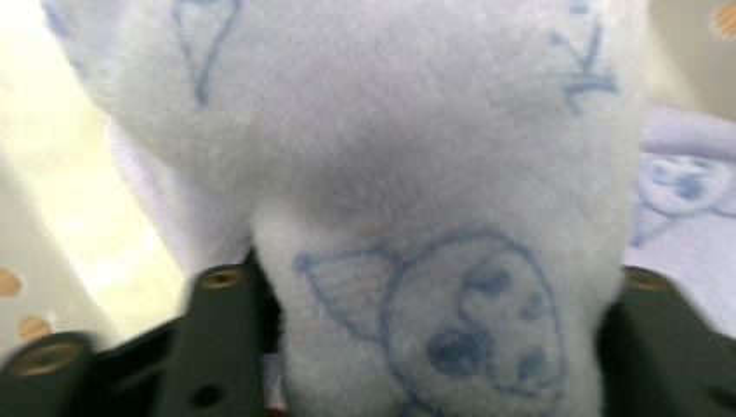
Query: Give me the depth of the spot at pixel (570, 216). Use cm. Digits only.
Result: 6.9
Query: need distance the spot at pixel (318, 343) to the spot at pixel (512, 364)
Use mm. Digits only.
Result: 36
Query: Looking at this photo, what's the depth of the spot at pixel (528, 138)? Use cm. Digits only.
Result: 6.7
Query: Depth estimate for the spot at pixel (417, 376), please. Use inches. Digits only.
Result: 2.7
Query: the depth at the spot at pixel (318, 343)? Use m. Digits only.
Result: 0.071
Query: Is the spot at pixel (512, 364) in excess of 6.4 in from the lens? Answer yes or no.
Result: no
